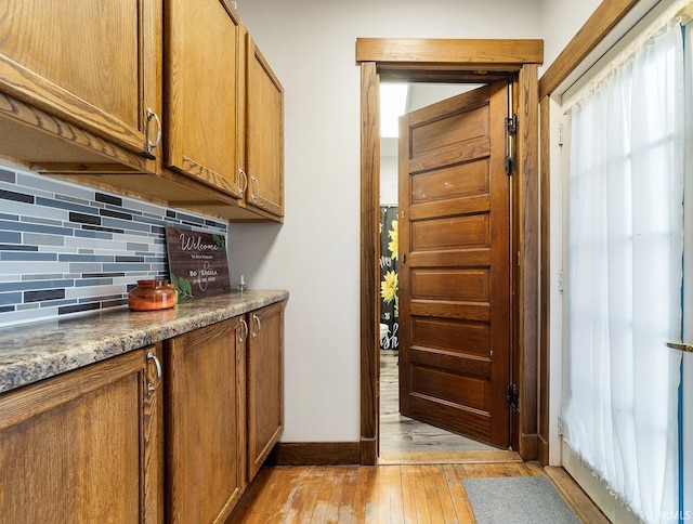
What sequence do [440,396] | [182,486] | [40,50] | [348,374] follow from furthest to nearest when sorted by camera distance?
1. [440,396]
2. [348,374]
3. [182,486]
4. [40,50]

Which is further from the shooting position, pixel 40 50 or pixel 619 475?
pixel 619 475

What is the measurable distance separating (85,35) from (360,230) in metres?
1.51

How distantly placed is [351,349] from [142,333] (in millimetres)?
1415

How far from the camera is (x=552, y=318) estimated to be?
6.57ft

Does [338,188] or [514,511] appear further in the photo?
[338,188]

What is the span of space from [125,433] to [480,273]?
206 centimetres

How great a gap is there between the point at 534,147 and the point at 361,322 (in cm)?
139

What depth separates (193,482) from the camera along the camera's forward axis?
1.10 meters

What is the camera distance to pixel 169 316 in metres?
1.09

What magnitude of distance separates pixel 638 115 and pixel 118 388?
178 cm

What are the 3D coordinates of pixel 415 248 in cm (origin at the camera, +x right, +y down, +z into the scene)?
(49, -10, 269)

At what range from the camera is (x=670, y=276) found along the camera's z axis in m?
1.17

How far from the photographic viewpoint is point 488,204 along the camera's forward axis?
2.31 metres

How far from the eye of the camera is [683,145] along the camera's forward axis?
1122 millimetres

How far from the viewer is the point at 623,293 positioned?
1.41 metres

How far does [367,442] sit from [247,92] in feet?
6.17

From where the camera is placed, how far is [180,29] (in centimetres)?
112

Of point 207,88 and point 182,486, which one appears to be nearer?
point 182,486

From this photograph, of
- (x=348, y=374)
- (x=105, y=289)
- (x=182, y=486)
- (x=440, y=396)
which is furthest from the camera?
(x=440, y=396)

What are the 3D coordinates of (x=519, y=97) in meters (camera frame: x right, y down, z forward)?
(1.00, -0.95, 2.16)

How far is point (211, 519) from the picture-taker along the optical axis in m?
1.22

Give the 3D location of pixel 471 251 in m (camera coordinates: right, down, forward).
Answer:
(0.80, -0.07, 2.39)
